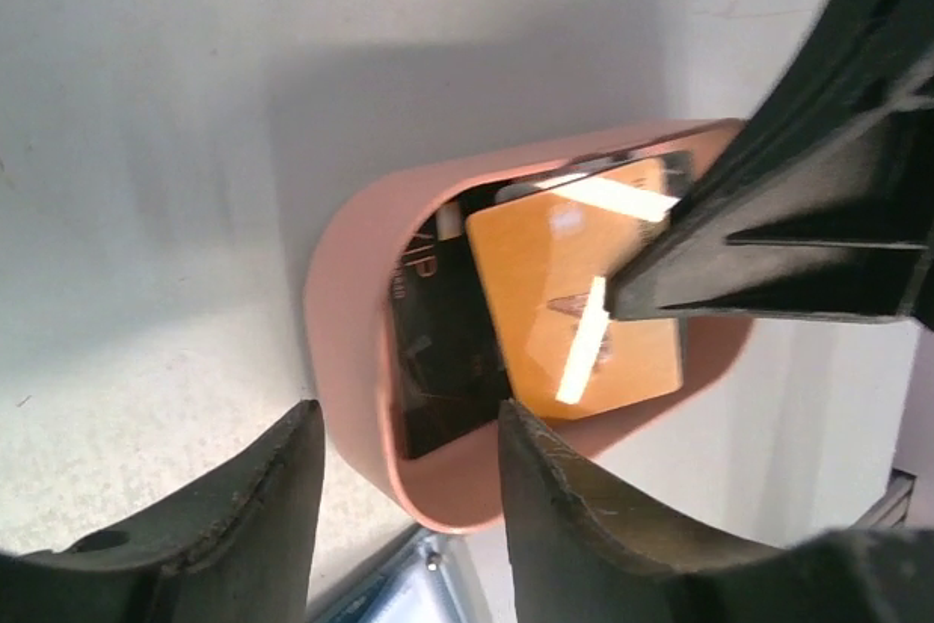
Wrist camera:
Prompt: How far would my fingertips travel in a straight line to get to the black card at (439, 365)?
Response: Approx. 63 mm

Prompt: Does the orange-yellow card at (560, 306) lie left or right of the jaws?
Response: Right

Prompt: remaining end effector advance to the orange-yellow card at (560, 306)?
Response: Approx. 48 mm

